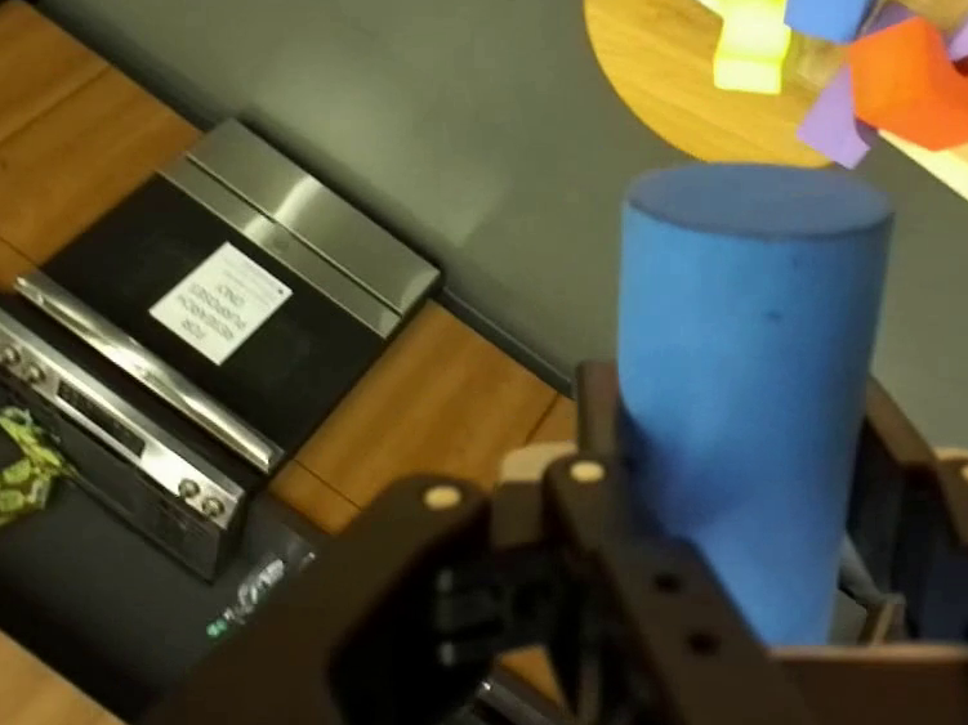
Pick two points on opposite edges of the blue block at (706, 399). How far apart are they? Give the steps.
Real size ~ 3.6 cm
Edges: (620, 391), (861, 414)
Apparent size = sqrt((861 - 620)**2 + (414 - 391)**2) = 242 px
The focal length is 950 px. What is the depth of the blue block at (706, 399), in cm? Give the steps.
Distance = focal length * real size / apparent size = 950 * 3.6 / 242 = 14.1 cm
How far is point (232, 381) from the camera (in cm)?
248.2
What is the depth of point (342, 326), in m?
2.641
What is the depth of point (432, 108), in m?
2.290
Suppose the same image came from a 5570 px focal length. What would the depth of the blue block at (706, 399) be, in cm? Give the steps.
Distance = focal length * real size / apparent size = 5570 * 3.6 / 242 = 82.9 cm
